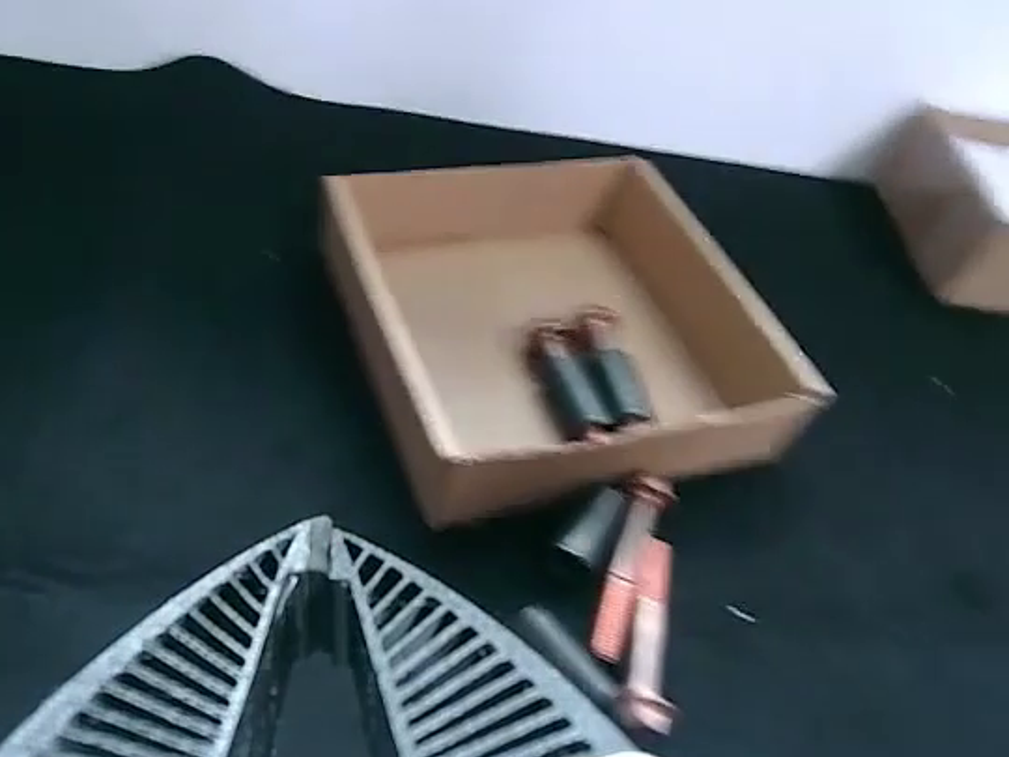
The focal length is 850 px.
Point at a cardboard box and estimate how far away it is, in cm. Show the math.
Position in the image: (445, 257)
Edges: (363, 356), (743, 280)
Size in pixels = sqrt((743 - 363)^2 + (356 - 280)^2) = 388 px
Actual size ≈ 14.8 cm
Distance = focal length * actual size / size in pixels = 850 * 14.8 / 388 = 32.4 cm
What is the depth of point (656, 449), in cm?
28.5
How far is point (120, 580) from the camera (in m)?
0.240
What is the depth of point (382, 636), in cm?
10.5
